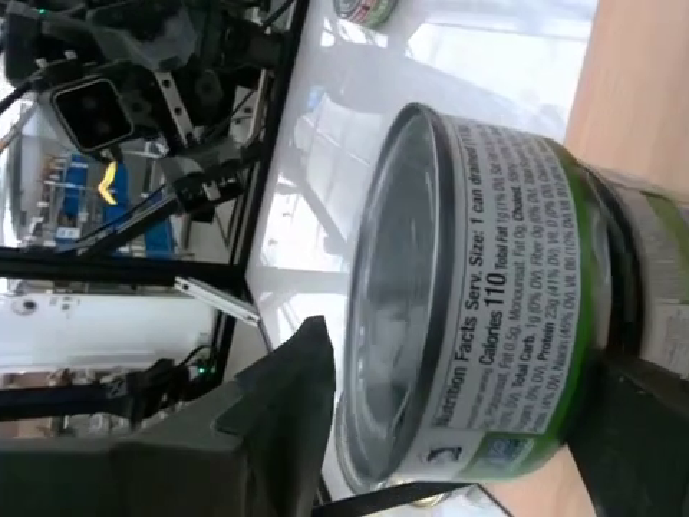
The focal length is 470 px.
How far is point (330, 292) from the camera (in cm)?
49.7
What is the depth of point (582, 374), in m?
0.087
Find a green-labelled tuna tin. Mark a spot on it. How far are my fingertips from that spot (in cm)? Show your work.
Where the fingertips would meet: at (444, 340), depth ≈ 10.9 cm
Green-labelled tuna tin: at (481, 296), depth ≈ 8.2 cm
Forward = object depth − fingertip depth = 8.2 − 10.9 = -2.7 cm
Right of the fingertips ≈ 0.4 cm
Down from the fingertips ≈ -1.2 cm
Straight-line distance = √(forward² + right² + down²) = √((-2.7)² + 0.4² + (-1.2)²) = 3.0 cm
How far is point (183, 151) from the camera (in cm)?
35.6
